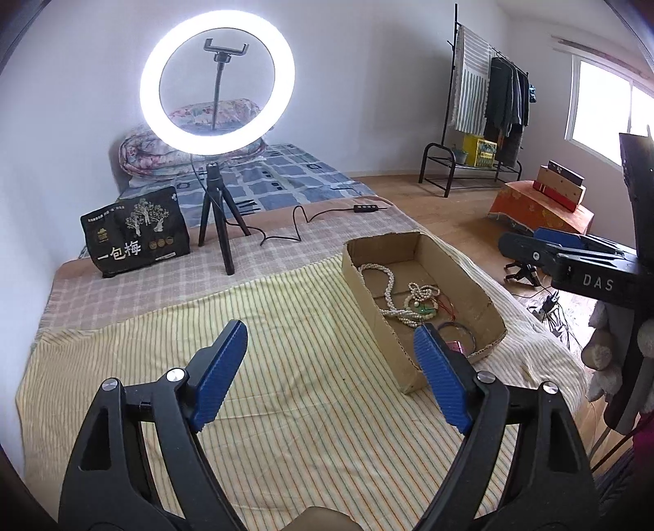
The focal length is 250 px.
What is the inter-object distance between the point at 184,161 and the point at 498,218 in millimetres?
1910

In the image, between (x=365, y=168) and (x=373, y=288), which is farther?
(x=365, y=168)

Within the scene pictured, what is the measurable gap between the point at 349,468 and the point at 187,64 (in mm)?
1755

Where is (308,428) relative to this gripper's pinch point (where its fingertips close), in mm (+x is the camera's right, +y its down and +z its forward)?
(-21, 150, 97)

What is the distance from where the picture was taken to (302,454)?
0.201 meters

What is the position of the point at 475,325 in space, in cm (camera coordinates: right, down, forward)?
(23.1, 10.5, 33.5)

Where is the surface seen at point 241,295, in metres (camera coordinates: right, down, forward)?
(-0.139, 0.061, 0.385)

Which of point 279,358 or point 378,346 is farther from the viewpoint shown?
point 378,346

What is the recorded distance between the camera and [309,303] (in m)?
0.382

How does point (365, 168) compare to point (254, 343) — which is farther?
point (365, 168)

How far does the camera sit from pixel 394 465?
19.2 centimetres

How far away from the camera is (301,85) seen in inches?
53.55

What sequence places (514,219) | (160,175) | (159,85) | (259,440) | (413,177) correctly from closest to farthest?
(259,440)
(159,85)
(160,175)
(514,219)
(413,177)

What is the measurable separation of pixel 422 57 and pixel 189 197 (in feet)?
6.778

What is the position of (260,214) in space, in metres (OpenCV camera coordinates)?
(-0.172, -0.112, 0.624)

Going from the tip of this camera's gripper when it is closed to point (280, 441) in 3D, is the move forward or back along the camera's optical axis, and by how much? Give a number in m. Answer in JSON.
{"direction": "forward", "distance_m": 0.081}

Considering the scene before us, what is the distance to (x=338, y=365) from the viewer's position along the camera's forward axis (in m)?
0.296

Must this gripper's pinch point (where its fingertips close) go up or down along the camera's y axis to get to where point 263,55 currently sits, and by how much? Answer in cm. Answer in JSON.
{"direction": "up", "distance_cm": 35.7}

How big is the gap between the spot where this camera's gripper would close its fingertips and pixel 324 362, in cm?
19.5

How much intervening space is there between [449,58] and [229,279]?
2529 millimetres

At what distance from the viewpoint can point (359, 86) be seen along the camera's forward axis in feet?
4.926

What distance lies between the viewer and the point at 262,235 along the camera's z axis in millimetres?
541

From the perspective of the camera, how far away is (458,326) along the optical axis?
0.341 m

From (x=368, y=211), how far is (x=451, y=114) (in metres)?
1.581

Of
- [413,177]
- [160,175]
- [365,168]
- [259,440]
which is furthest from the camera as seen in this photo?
[413,177]

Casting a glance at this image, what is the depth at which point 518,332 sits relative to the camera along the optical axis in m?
0.334

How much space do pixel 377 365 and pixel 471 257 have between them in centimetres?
103.5
